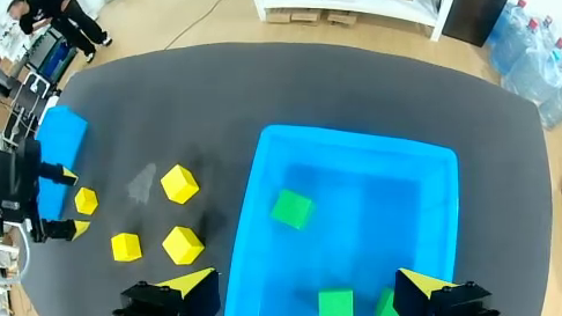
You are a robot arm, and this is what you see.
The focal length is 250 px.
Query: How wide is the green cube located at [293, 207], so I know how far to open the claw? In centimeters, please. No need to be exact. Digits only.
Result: 3
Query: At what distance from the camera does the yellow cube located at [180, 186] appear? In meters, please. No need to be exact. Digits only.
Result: 0.24
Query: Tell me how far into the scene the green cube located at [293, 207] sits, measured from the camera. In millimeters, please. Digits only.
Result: 221
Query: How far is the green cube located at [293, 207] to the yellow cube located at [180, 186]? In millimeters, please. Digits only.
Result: 132
